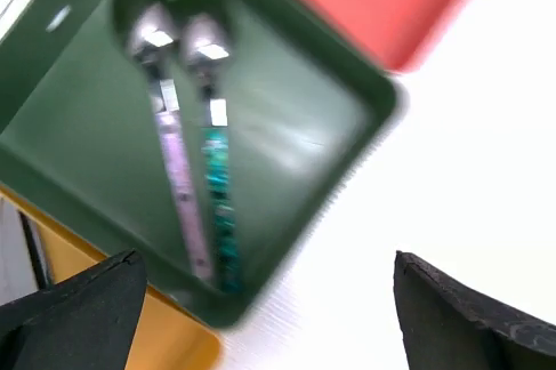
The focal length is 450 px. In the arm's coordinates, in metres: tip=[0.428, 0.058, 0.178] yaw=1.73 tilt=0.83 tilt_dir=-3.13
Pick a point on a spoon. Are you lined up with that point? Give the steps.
Spoon: pixel (146, 29)
Going straight down, the gripper lands at: (239, 217)
Error right in the image ≈ -0.060 m
Error up in the image ≈ 0.124 m
Image right, in the arm's axes = (cos(yaw), sin(yaw)) = (cos(1.73), sin(1.73)) = (-0.159, 0.987)
Image up, in the arm's axes = (-sin(yaw), cos(yaw)) = (-0.987, -0.159)
Move = error right × image right + error up × image up = -0.060 × (-0.159, 0.987) + 0.124 × (-0.987, -0.159) = (-0.113, -0.079) m
Goal = tip + move = (0.428, 0.058) + (-0.113, -0.079) = (0.315, -0.021) m
Distance to move = √((-0.113)² + (-0.079)²) = 0.138 m
Lined up (within 0.02 m)? 0.138 ≥ 0.02, so no
